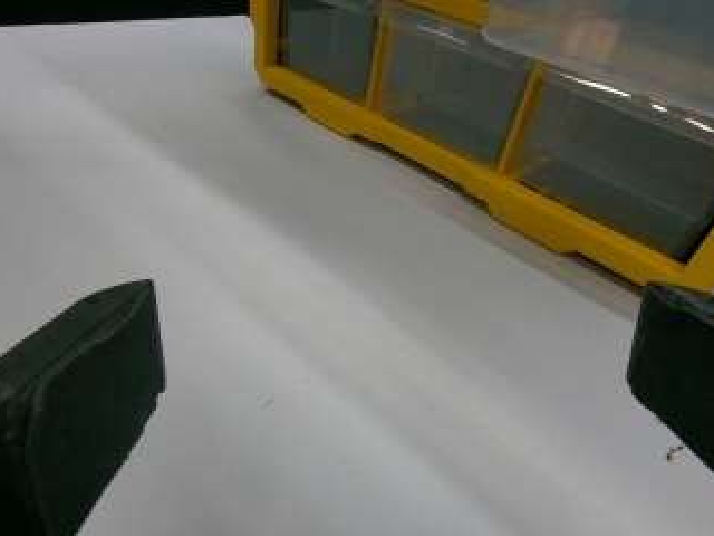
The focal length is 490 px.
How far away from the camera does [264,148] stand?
1.185 feet

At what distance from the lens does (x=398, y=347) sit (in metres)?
0.224

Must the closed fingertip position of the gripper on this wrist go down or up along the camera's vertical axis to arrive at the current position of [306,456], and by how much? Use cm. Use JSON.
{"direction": "down", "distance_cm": 6.2}

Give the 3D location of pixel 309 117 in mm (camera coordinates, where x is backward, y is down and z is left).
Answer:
(-419, -130, 42)

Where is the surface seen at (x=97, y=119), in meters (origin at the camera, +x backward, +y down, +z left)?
(-0.359, -0.111, 0.195)

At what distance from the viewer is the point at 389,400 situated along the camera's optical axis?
200 millimetres

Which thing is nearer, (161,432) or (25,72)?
(161,432)

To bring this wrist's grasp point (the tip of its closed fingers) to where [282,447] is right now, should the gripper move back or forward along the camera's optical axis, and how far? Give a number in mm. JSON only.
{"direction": "forward", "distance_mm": 64}

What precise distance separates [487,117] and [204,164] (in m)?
0.193

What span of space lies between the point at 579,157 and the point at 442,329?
14.1 centimetres

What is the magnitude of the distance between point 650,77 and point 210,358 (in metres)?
0.222

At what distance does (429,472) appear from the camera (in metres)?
0.177

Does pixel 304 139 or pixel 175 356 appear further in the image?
pixel 304 139

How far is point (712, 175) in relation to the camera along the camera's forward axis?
0.805 feet

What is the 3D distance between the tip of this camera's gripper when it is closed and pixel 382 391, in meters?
0.101

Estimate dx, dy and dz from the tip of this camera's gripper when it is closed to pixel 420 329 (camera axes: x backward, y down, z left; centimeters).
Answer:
(-12.3, 2.3, -2.3)

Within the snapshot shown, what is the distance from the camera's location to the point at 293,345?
0.216m

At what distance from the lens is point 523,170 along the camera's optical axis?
31.6 centimetres

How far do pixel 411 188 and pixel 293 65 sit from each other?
177 mm

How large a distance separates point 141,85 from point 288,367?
337 mm

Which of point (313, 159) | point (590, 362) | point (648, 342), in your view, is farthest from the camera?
point (313, 159)

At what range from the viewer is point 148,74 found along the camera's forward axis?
443 mm

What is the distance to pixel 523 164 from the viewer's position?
314 millimetres

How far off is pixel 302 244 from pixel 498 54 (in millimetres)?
164

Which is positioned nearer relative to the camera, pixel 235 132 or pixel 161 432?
pixel 161 432

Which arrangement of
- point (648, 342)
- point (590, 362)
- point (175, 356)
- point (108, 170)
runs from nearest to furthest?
point (648, 342) → point (175, 356) → point (590, 362) → point (108, 170)

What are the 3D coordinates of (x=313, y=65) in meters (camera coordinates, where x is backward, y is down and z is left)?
(-0.412, -0.172, 0.037)
